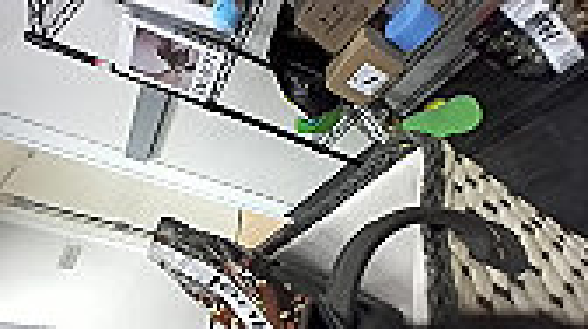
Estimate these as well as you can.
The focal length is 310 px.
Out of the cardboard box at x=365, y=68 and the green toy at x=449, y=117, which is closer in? The cardboard box
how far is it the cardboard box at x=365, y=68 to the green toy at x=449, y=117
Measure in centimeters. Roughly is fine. About 37 cm
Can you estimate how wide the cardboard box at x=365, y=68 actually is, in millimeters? About 168 mm
